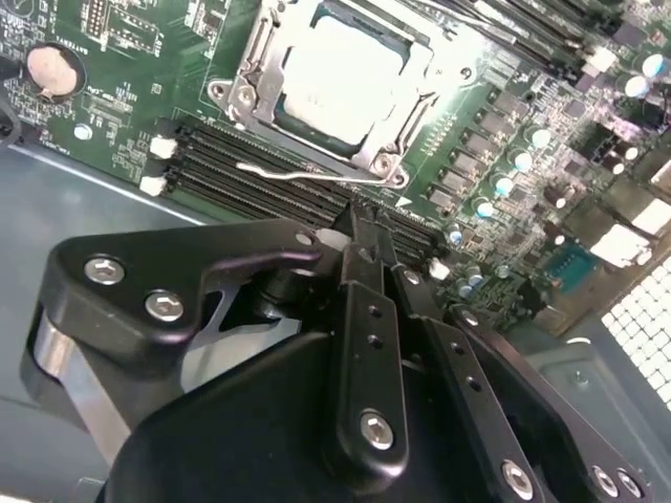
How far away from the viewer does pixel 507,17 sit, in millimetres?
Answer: It's 166 mm away.
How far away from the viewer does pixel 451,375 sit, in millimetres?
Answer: It's 83 mm away.
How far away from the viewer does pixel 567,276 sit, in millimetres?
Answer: It's 227 mm away.
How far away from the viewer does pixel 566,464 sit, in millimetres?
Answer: It's 81 mm away.
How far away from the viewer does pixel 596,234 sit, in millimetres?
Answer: It's 195 mm away.
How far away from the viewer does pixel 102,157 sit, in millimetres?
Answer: It's 202 mm away.
